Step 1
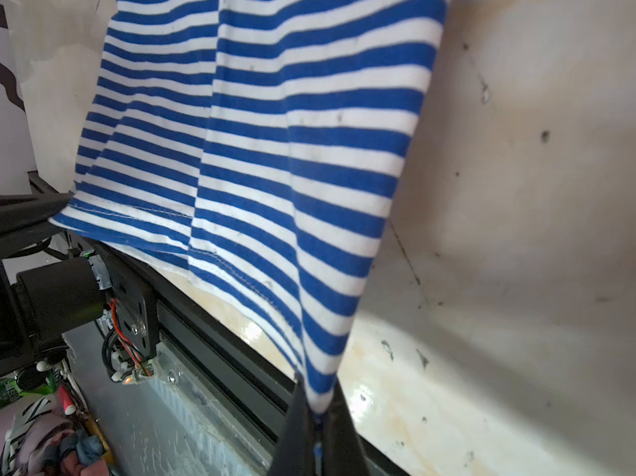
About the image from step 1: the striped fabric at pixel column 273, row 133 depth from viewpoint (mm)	114
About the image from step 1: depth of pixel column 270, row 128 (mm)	114
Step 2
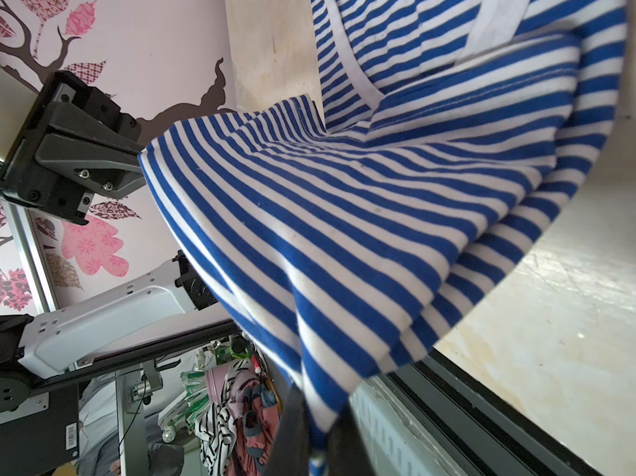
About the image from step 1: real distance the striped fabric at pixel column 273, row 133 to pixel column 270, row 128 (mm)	2
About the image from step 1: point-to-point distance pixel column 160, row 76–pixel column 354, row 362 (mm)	165
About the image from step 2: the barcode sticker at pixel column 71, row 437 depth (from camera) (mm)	758
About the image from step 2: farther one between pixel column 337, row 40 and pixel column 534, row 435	pixel column 337, row 40
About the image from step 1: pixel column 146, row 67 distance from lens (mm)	154
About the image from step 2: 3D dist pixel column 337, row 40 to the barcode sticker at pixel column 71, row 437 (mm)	1031
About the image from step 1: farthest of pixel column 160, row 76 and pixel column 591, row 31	pixel column 160, row 76
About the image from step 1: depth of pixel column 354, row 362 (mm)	136
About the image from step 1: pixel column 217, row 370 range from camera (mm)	217
